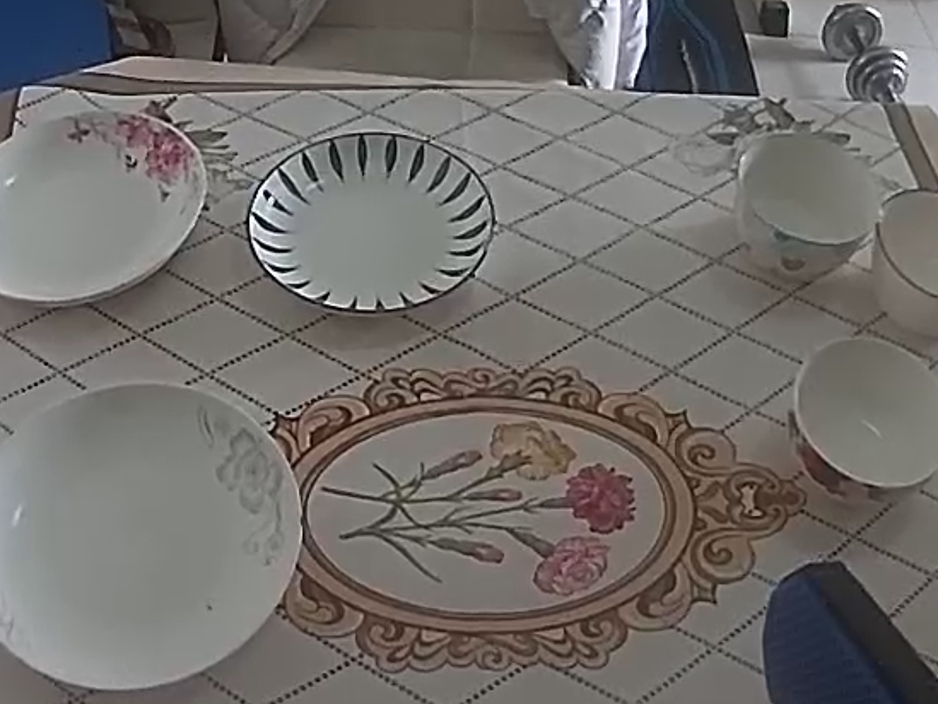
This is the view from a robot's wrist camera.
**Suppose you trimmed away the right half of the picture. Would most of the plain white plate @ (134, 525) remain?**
yes

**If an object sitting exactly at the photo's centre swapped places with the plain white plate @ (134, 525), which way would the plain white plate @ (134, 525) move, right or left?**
right

